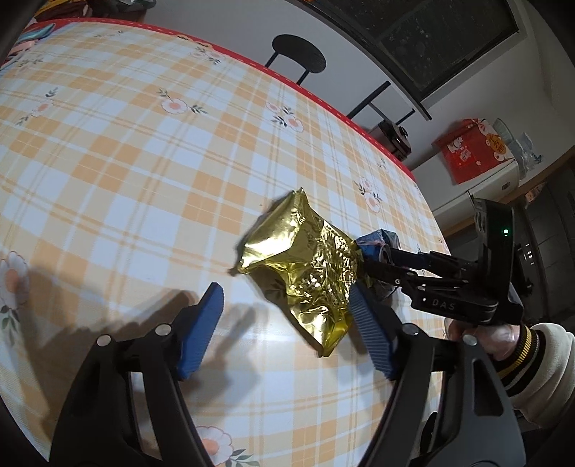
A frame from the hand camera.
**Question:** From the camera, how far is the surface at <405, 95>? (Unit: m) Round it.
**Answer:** Roughly 1.13 m.

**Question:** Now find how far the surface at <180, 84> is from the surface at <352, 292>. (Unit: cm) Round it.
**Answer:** 29 cm or so.

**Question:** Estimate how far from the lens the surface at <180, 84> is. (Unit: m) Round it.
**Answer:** Approximately 0.21 m.

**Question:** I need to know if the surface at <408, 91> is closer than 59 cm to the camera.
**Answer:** No.

